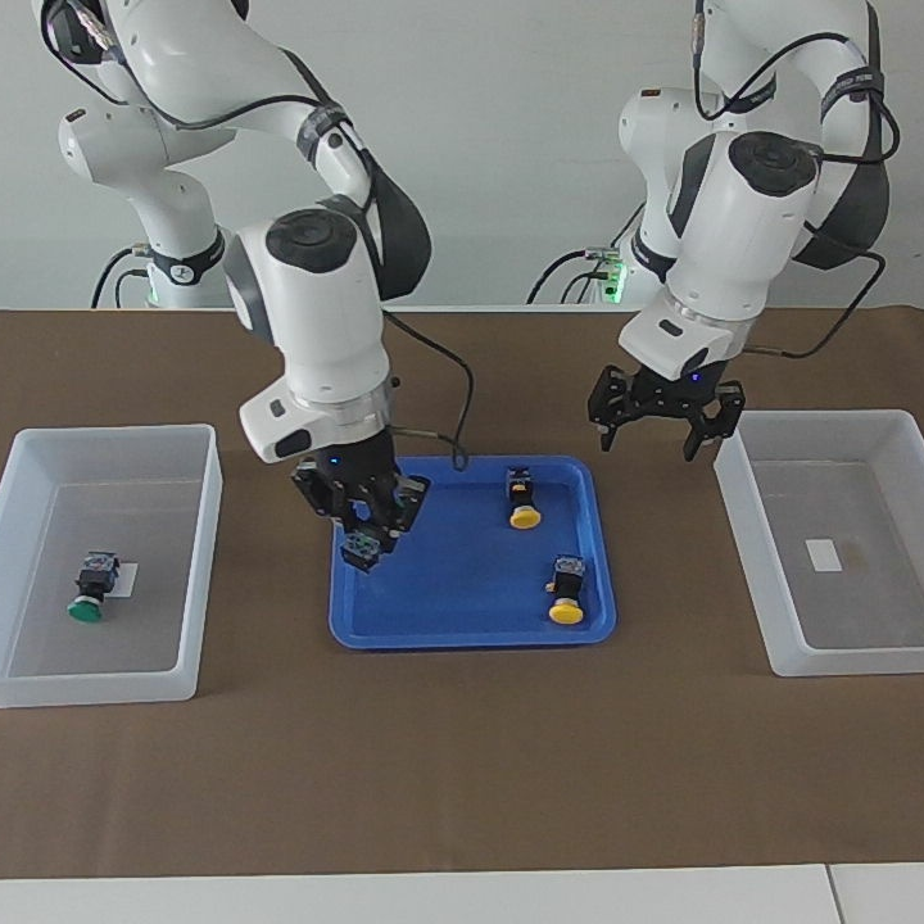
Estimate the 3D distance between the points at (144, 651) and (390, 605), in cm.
28.7
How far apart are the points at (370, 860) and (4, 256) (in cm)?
173.3
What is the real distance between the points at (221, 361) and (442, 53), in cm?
82.4
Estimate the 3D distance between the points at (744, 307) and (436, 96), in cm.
116.4
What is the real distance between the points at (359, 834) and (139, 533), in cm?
46.0
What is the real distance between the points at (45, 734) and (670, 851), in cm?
66.7
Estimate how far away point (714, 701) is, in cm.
88.6
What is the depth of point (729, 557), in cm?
99.2
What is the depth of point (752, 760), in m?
0.849
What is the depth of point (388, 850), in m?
0.791
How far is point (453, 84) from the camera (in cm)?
160.2
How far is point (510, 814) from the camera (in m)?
0.812
